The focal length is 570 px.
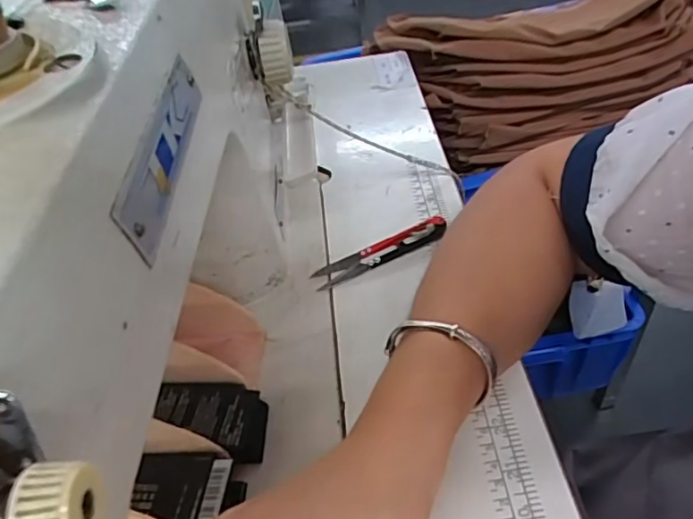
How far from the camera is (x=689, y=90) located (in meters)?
0.295

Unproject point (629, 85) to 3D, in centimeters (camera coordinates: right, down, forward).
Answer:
(30.8, -19.0, 59.9)

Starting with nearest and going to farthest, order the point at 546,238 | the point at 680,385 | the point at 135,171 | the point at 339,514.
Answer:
the point at 135,171, the point at 339,514, the point at 546,238, the point at 680,385

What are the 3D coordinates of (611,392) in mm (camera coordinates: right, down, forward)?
(498, 250, 1040)

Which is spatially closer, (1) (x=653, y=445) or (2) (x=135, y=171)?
(2) (x=135, y=171)

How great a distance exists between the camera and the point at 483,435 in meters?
0.312

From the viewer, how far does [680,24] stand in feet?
1.948

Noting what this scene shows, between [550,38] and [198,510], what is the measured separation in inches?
22.29

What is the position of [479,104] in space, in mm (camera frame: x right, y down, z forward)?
(147, -171, 613)

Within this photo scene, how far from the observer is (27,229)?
13.7 cm

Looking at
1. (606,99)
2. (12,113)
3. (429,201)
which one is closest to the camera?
(12,113)

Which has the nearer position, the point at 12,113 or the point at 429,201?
the point at 12,113

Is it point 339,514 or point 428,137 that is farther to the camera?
point 428,137

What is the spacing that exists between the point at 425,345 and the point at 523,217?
0.370ft

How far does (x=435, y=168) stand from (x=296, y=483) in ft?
0.995

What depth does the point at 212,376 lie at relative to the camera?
1.084ft

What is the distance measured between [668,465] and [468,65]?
42.6 cm

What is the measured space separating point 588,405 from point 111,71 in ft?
3.571

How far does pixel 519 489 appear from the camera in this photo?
0.289m

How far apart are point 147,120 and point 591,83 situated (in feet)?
1.786

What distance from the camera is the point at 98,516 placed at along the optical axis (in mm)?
94

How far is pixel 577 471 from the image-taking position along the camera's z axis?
483mm

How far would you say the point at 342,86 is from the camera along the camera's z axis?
0.588m
